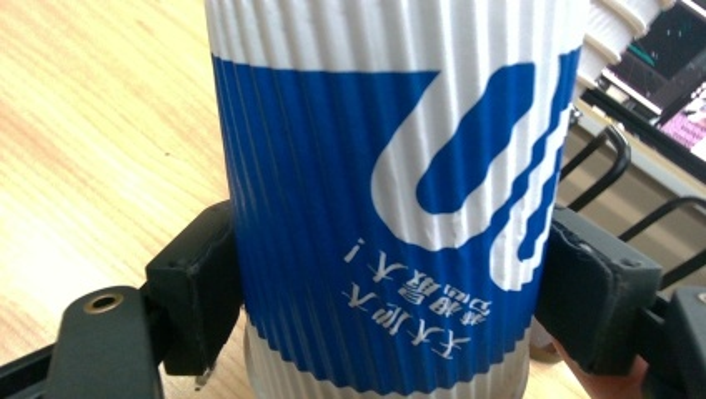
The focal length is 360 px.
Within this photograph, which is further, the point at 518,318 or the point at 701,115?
the point at 701,115

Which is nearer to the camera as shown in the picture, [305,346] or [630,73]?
[305,346]

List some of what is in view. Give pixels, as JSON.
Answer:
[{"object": "blue band", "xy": [383, 192]}]

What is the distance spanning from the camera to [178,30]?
0.33 m

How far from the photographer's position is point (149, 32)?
29.7 cm

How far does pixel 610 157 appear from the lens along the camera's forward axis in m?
1.34

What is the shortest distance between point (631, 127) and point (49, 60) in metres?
1.20

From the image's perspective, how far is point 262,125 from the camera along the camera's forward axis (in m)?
0.05

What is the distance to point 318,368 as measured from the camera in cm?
6.2

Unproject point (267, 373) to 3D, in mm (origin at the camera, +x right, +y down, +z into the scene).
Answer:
(-17, 36, 74)

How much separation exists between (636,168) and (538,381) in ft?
4.78

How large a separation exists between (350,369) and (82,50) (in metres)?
0.28

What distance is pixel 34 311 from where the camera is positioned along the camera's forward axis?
0.12 m

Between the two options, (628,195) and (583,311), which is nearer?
(583,311)

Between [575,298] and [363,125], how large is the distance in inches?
2.31

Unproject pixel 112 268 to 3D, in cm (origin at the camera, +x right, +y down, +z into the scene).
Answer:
(-9.7, 2.8, 14.5)

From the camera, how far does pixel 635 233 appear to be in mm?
257

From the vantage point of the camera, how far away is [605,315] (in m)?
0.07
